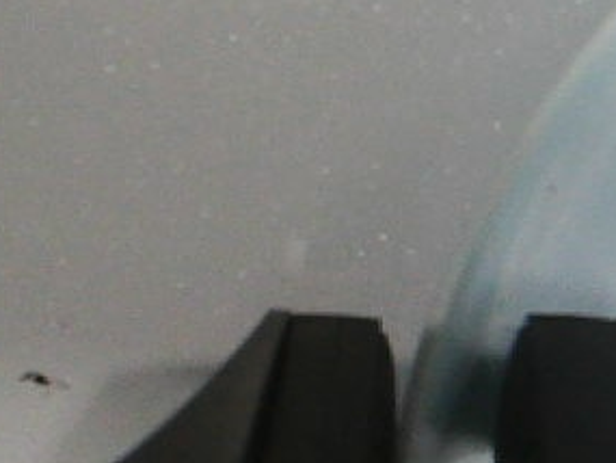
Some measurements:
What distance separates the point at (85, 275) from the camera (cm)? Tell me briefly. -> 12.6cm or so.
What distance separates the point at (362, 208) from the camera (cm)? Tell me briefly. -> 12.0cm or so.
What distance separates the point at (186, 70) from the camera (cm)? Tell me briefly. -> 11.7cm or so.
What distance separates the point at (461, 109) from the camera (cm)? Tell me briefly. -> 11.5cm or so.
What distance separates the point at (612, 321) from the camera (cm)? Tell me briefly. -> 11.1cm or so.
